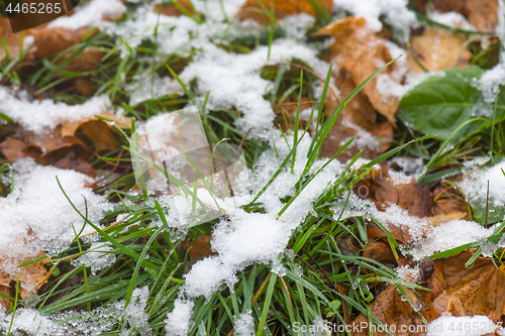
length estimate for the melting snow patch at (96, 257): 0.9 in
the melting snow patch at (96, 257)-the curled dry leaf at (363, 60) closer to camera: the melting snow patch
